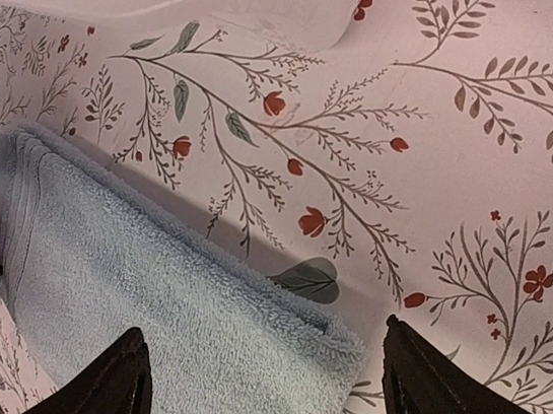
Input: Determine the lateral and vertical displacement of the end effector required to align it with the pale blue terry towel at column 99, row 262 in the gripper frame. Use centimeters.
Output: Left by 9.0 centimetres and down by 3.2 centimetres
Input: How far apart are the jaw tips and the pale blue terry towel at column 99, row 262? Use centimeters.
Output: About 11.8 centimetres
